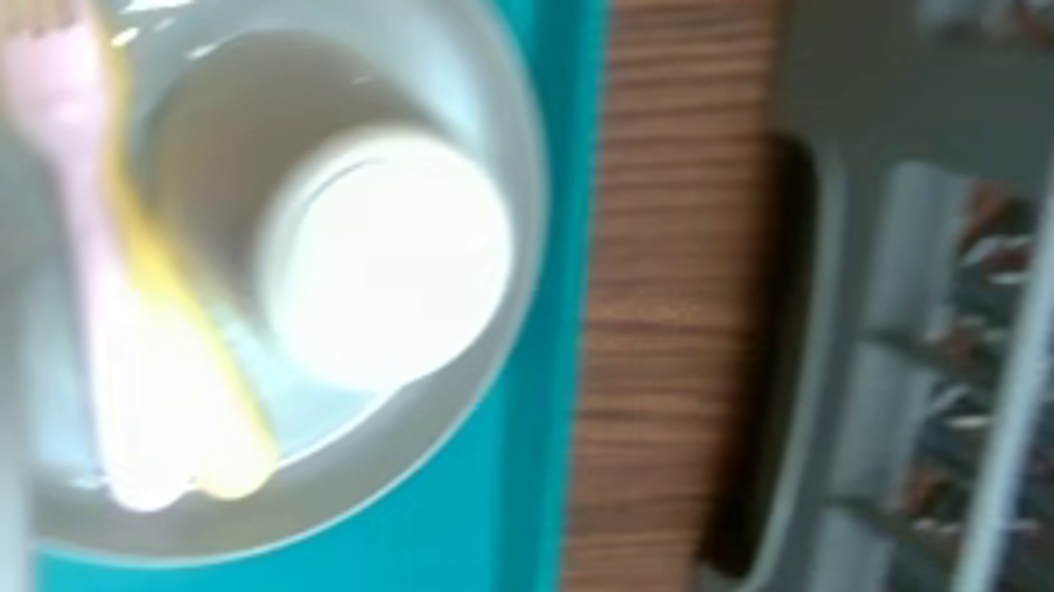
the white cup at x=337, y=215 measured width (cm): 5.4
